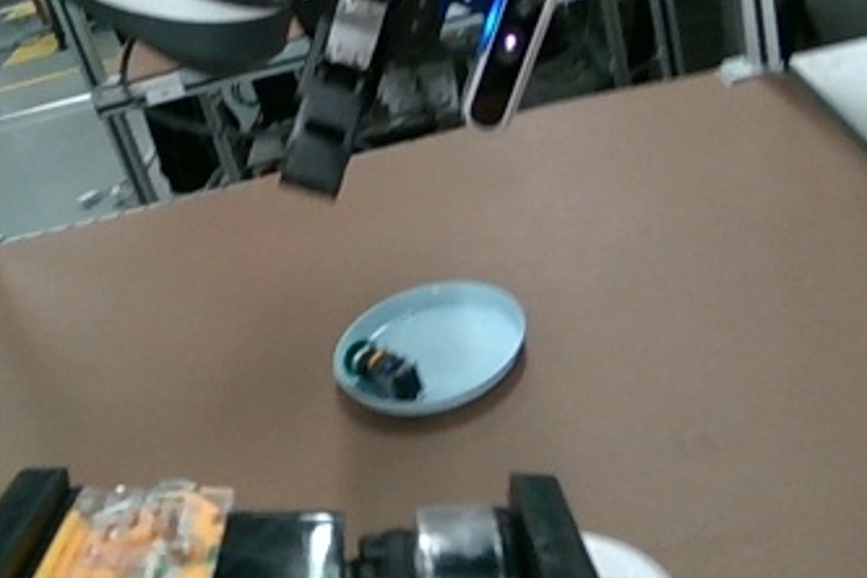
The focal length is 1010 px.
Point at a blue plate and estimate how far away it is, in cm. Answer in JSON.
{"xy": [441, 337], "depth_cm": 98.3}
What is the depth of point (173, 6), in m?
0.525
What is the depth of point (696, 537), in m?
0.700
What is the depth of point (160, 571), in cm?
13.3
